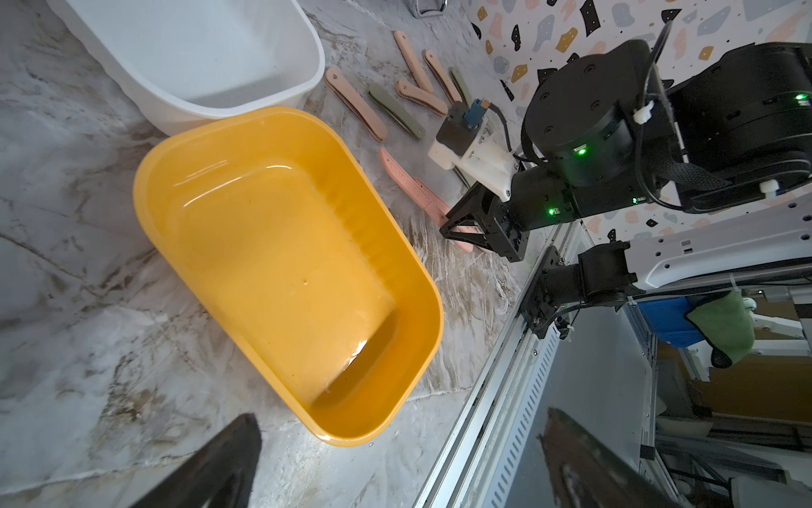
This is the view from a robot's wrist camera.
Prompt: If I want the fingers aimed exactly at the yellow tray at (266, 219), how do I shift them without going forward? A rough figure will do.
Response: 0.12 m to the left and 0.00 m up

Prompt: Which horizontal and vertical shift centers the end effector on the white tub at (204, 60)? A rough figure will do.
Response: 0.18 m to the left and 0.13 m up

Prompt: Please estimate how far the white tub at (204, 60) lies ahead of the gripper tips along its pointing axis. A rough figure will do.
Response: 0.25 m

